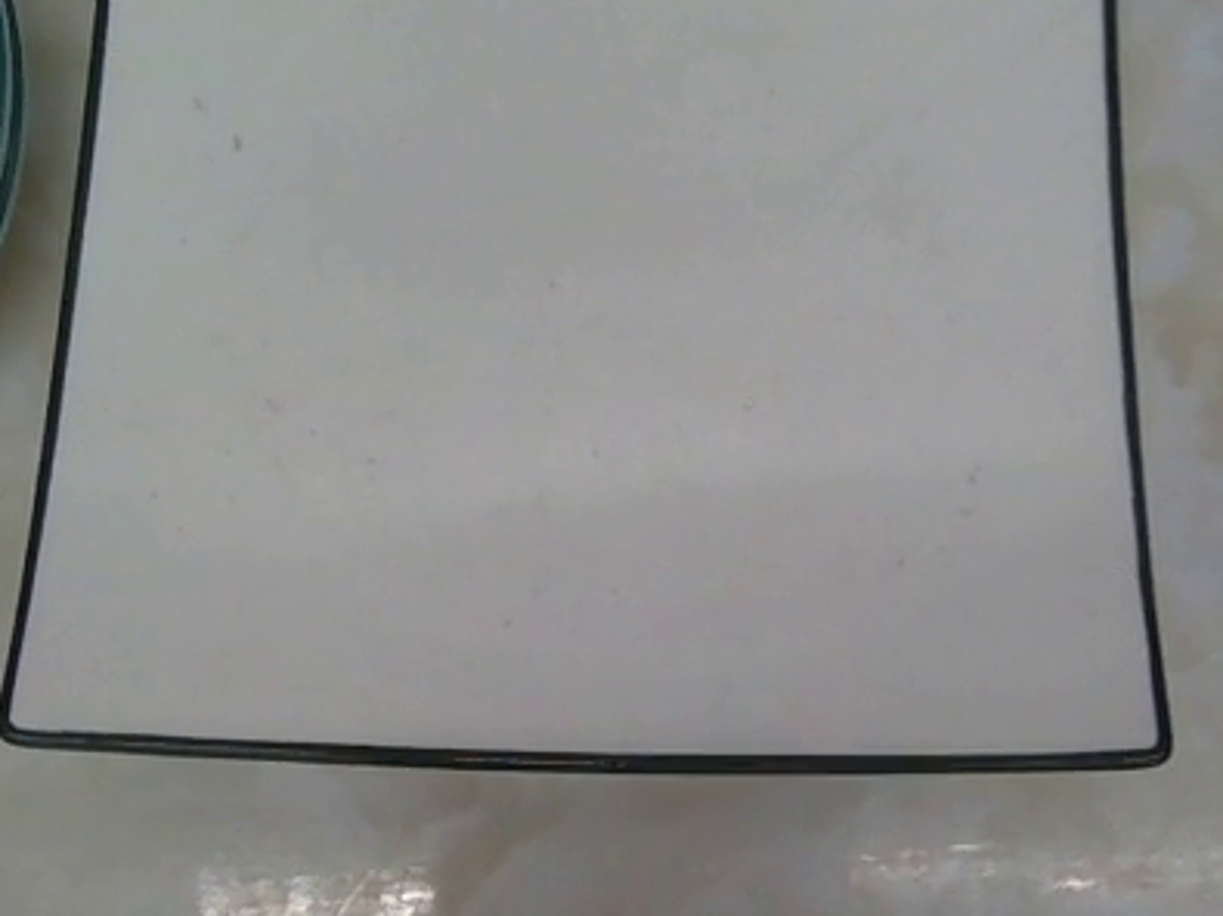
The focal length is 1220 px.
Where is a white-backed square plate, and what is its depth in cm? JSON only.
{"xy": [599, 348], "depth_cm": 24.6}
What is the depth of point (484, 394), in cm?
24.6
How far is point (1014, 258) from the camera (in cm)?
24.7
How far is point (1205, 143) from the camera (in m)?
0.273
